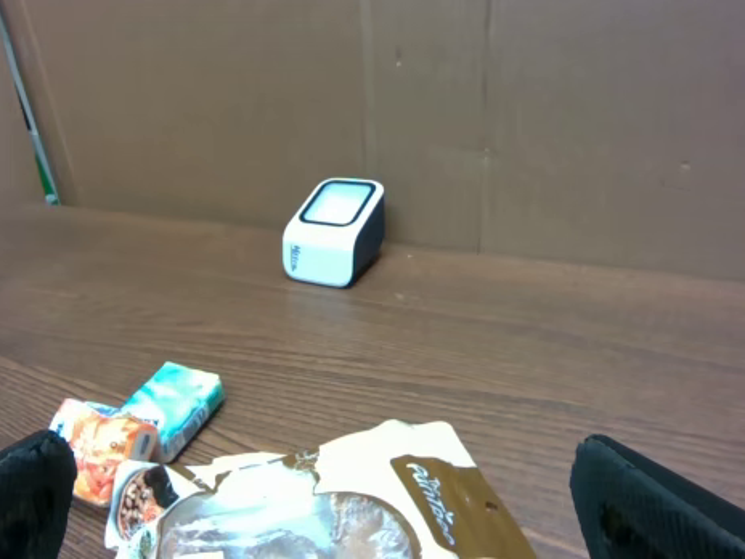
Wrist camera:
Operator: You're trying to reach the pale green packet. Move left or right?
Robot: Left.
Operator: Distance of the pale green packet from the lens?
Robot: Approximately 37.6 cm.
